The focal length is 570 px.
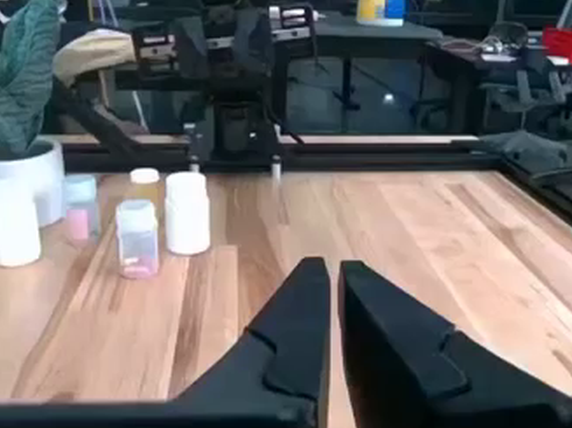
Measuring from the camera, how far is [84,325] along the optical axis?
42.3cm

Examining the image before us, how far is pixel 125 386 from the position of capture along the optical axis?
0.361m

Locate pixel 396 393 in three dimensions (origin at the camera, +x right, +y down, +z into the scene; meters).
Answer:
(0.014, 0.022, 0.071)

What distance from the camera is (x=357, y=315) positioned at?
0.087 m

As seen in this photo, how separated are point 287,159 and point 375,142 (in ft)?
0.551

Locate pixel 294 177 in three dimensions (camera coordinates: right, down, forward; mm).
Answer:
(12, -49, 743)

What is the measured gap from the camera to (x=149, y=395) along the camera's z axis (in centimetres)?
35.5

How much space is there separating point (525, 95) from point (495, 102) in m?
0.295

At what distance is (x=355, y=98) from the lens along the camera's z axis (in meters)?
3.596

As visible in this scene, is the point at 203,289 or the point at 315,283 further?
the point at 203,289

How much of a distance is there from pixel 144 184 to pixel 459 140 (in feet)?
1.707

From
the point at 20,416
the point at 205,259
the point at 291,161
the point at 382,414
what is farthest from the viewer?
the point at 291,161

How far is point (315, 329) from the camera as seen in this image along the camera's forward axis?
0.248 feet

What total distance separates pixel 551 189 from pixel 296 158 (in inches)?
12.75

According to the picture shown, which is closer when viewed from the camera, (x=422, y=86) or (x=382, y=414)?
(x=382, y=414)

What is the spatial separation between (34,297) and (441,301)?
1.074 feet

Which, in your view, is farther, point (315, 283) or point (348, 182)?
point (348, 182)

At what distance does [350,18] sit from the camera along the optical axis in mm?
1378

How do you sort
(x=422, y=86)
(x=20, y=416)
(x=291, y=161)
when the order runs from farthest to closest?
1. (x=422, y=86)
2. (x=291, y=161)
3. (x=20, y=416)

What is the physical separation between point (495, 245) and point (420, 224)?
8.0 cm

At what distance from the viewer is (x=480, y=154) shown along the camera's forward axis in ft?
2.639

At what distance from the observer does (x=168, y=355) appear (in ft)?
1.286

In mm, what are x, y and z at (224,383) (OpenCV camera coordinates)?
(-7, 18, 62)
